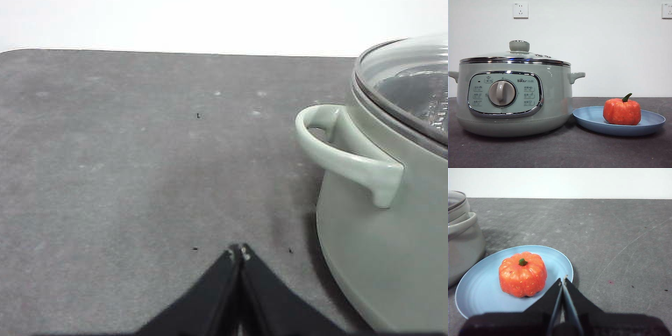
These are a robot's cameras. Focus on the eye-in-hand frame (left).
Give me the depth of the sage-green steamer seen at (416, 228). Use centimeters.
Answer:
18.0cm
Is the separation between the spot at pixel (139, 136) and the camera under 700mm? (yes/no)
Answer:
Yes
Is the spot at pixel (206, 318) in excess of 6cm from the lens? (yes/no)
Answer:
Yes
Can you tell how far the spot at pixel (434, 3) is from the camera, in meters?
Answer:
0.718m
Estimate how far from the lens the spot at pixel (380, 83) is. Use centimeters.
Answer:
27.0cm
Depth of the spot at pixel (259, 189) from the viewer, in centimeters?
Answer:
37.2cm
